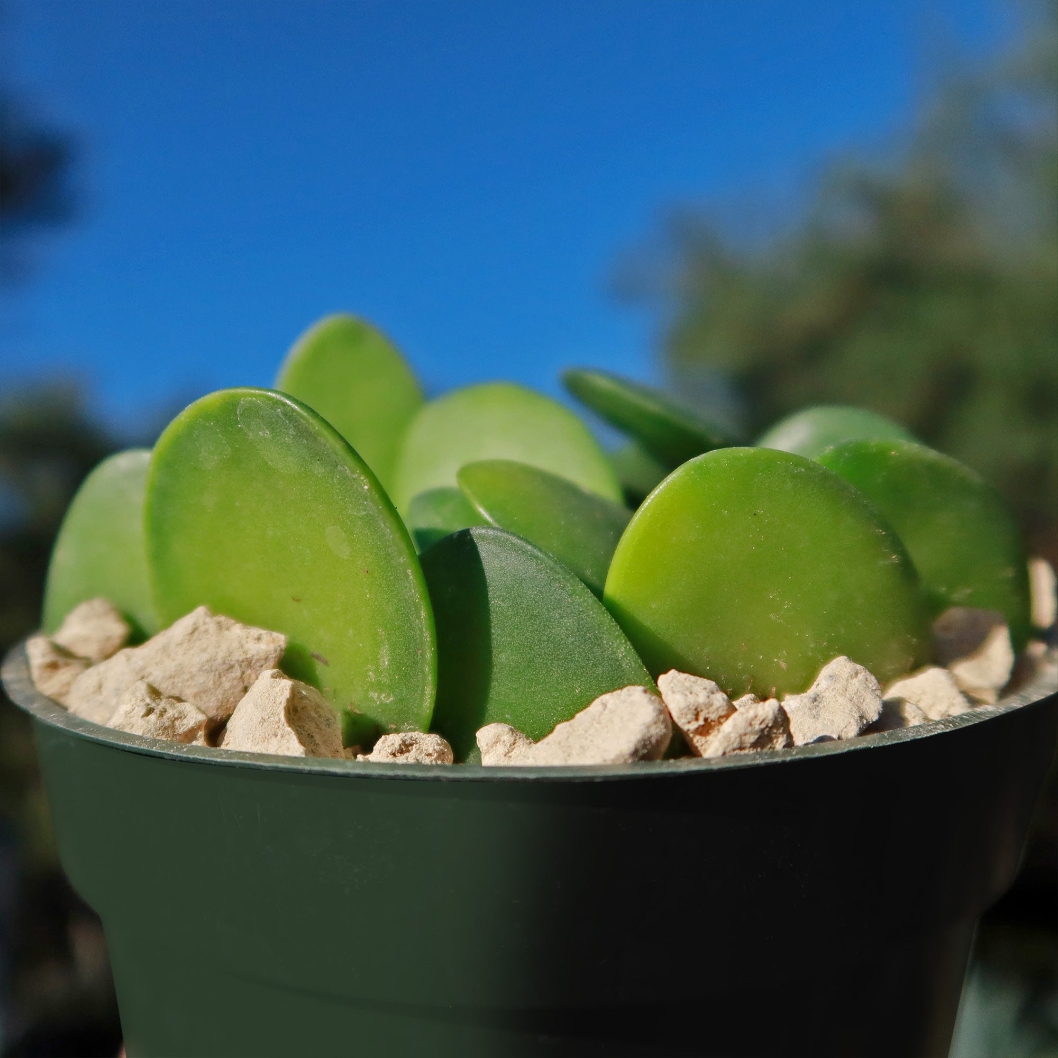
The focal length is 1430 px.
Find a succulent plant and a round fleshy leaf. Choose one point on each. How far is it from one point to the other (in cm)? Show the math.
Succulent plant: at (533, 537), depth ≈ 13.8 cm
Round fleshy leaf: at (292, 550), depth ≈ 13.2 cm
Difference in the image plane ≈ 2.2 cm
Depth difference = 13.8 − 13.2 = 0.6 cm
Total distance = √(difference in the image plane² + depth difference²) = √(2.2² + 0.6²) = 2.3 cm
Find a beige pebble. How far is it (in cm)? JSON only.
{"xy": [184, 665], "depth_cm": 13.4}
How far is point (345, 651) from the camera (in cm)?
13.2
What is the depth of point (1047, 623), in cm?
17.3
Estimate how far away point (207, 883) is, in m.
0.121
